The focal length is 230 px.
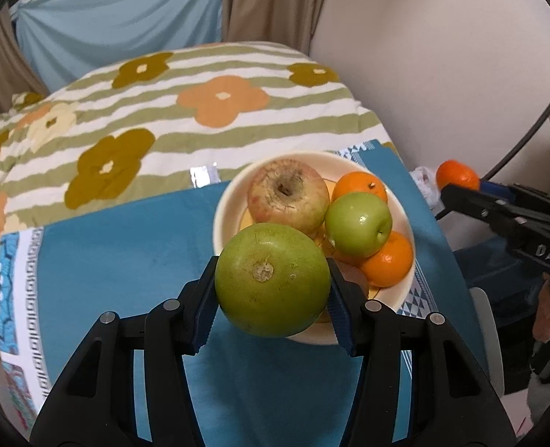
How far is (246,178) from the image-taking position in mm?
216

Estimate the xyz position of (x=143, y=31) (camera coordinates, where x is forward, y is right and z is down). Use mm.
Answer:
(745, -737, -1038)

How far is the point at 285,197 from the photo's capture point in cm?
17.5

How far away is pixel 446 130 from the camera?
54.9 cm

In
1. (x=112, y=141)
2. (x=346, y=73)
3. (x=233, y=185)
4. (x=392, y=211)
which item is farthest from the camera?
(x=346, y=73)

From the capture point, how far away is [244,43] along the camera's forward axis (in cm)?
82.0

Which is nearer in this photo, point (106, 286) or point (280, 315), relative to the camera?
point (280, 315)

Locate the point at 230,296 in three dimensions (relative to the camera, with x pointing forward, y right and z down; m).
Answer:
(0.084, -0.017, 0.029)

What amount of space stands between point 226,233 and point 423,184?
750 mm

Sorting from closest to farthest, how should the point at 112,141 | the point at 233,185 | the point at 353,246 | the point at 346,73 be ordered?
the point at 353,246 → the point at 233,185 → the point at 112,141 → the point at 346,73

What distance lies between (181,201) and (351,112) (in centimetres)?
60.4

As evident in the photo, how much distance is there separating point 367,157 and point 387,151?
4.7 centimetres

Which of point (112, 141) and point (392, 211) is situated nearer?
point (392, 211)

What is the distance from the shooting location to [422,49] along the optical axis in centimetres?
47.3

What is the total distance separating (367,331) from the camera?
2.65 inches

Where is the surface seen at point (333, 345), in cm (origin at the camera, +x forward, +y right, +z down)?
(18.2, 5.4, 11.4)

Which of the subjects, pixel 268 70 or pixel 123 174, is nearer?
pixel 123 174

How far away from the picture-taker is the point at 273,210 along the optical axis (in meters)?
0.174

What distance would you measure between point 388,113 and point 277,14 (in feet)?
2.819

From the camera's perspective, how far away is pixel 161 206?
0.229m

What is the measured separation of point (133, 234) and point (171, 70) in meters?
0.784

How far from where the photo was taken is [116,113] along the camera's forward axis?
53.8 cm

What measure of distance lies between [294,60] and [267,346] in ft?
3.437
